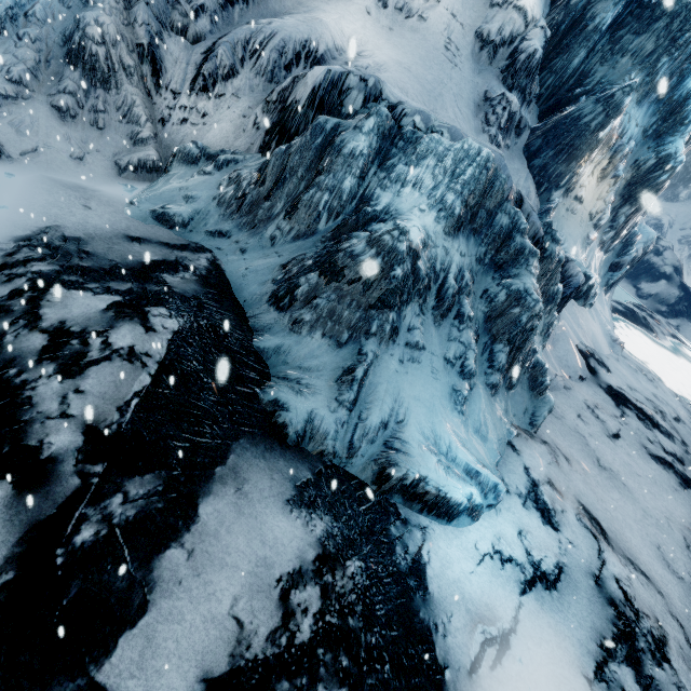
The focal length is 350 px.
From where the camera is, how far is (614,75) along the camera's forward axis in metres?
18.0

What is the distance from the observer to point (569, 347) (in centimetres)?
1546

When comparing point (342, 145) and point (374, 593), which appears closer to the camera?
point (374, 593)

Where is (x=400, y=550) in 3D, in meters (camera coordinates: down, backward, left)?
(3.44, -5.80, -0.92)

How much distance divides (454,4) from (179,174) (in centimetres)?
1618

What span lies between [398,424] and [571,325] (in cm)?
1413

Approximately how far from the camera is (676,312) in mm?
41312

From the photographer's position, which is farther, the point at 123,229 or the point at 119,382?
the point at 123,229

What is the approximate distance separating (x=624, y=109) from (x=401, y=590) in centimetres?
2321

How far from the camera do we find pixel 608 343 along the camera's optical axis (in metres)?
19.6

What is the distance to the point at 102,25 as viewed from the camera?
29.5 ft

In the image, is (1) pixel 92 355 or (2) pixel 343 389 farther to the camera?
(2) pixel 343 389

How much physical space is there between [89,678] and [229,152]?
459 inches

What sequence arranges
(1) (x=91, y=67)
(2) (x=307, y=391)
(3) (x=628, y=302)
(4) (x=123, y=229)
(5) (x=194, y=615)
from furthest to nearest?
(3) (x=628, y=302) > (1) (x=91, y=67) > (4) (x=123, y=229) > (2) (x=307, y=391) > (5) (x=194, y=615)

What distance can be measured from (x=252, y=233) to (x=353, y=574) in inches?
314

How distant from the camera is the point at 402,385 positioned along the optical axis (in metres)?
7.77

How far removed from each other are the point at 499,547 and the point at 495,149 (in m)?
9.67

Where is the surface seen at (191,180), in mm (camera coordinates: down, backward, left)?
(-4721, -9906, 4411)

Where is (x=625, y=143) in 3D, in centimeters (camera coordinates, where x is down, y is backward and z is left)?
(-1087, -1855, -1504)

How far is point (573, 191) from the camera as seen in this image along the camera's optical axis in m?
18.8

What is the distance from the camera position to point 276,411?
6.24 meters

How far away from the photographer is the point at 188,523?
4.49 metres

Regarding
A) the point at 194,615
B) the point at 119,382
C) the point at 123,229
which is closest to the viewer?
the point at 194,615
